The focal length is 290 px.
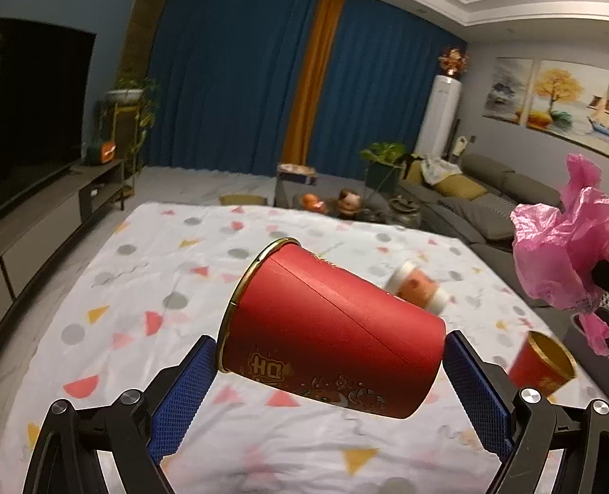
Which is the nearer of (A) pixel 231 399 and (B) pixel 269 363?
(B) pixel 269 363

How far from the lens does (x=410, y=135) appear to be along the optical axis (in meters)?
3.264

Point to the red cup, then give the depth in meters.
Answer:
[334,332], 0.101 meters

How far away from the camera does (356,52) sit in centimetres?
270.4

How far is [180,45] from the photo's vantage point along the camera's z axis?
2.347 m

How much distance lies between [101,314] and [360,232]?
49.5 centimetres

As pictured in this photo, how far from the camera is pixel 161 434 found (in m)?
0.063

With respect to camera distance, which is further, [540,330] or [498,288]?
[498,288]

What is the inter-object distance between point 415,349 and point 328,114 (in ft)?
10.845

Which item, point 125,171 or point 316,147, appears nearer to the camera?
point 125,171

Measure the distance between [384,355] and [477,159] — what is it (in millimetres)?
3162

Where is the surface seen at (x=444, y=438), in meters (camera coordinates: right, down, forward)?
(0.128, 0.180, 0.204)

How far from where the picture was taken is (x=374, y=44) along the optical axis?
8.752 feet

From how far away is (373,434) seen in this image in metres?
0.207

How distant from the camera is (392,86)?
2.943 metres

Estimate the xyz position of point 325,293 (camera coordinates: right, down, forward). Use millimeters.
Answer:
(8, 17, 108)

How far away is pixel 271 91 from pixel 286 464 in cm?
323.5

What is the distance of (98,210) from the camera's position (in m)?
1.439
